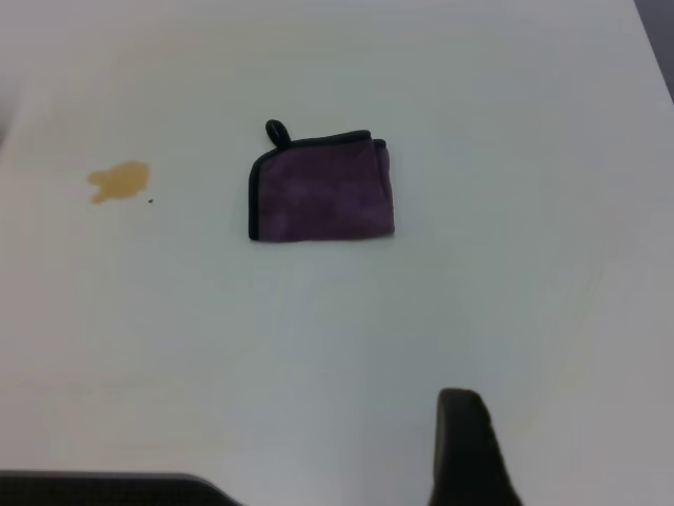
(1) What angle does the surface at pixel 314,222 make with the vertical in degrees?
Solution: about 74 degrees
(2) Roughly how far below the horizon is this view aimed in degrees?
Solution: about 57 degrees
